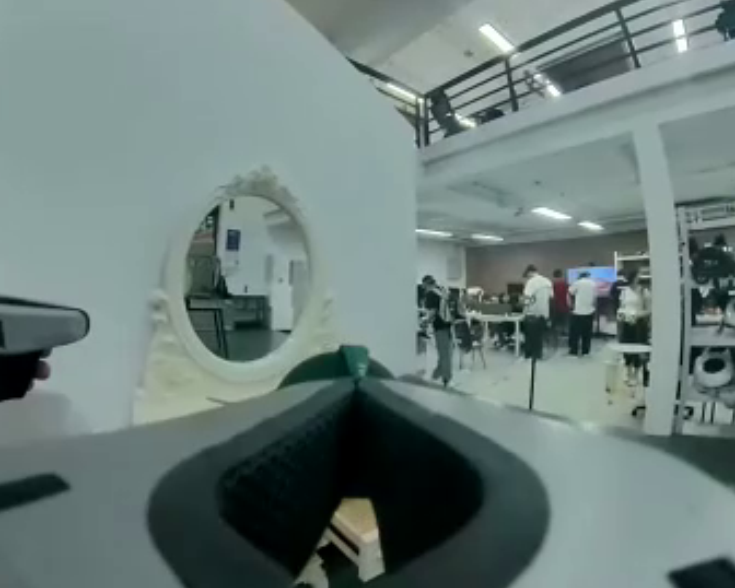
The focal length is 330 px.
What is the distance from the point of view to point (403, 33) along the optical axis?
3912 mm

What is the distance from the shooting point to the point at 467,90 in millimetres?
3251

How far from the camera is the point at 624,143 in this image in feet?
7.348

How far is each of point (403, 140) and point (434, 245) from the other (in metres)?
4.587

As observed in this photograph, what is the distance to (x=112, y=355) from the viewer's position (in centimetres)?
81.6

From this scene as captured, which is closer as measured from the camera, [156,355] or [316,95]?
[156,355]

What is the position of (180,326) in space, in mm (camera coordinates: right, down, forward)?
(-557, 116, 926)

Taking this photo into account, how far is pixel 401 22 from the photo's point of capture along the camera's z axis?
3.848 m

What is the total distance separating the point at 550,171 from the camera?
324.9 centimetres

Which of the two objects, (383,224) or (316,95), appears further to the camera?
(383,224)

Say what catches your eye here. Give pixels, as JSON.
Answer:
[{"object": "mirror", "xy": [237, 278]}]

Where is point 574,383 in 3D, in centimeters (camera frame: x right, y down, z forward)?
(263.2, 124.1, 394.3)

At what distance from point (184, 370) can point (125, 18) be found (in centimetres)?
114.4

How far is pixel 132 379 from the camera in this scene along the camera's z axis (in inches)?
33.72

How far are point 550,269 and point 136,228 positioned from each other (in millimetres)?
6191

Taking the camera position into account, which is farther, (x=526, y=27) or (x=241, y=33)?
(x=526, y=27)

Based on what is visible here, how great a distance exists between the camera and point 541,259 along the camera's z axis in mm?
5662

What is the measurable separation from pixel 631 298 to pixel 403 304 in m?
3.944
